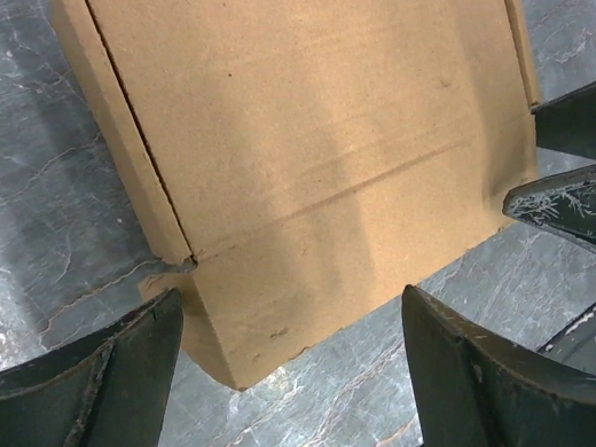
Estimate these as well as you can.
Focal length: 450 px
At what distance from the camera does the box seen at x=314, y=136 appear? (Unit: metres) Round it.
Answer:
0.16
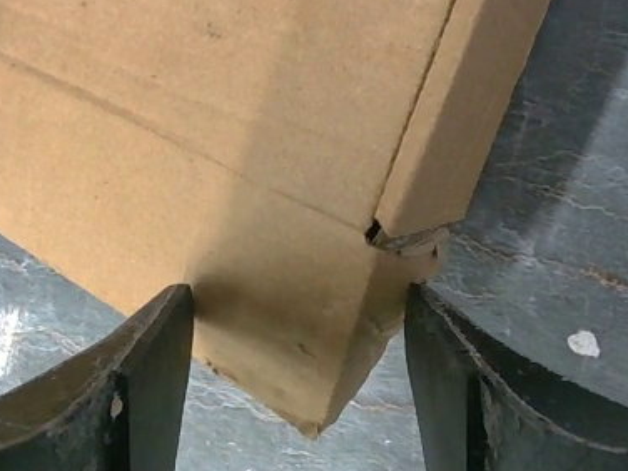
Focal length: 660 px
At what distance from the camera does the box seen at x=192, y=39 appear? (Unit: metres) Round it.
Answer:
0.14
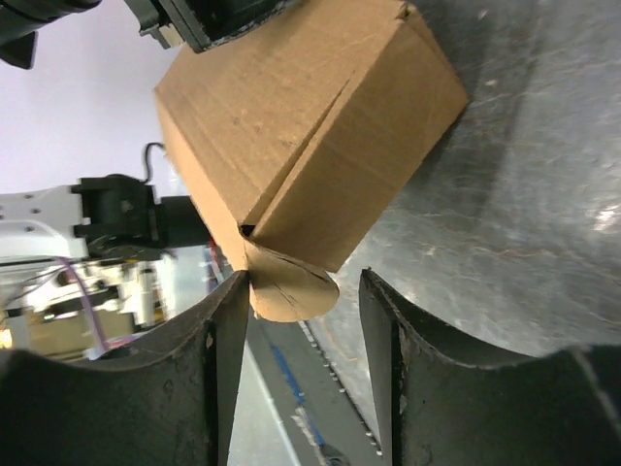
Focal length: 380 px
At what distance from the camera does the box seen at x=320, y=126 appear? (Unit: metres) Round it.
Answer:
0.13
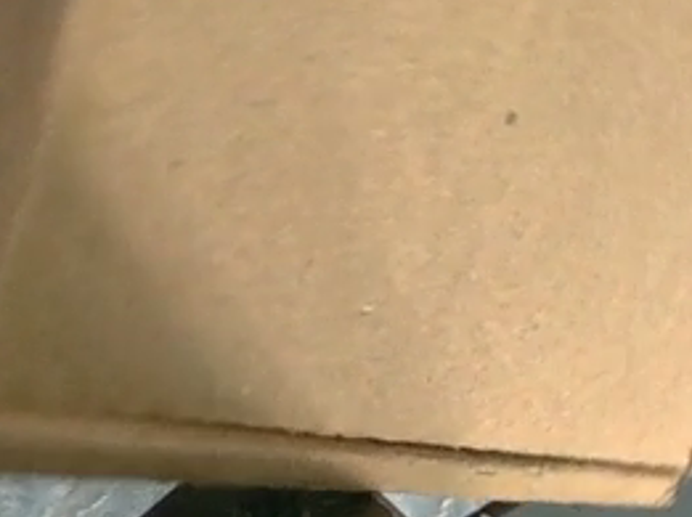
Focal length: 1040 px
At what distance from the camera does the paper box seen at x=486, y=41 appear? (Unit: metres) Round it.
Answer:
0.09
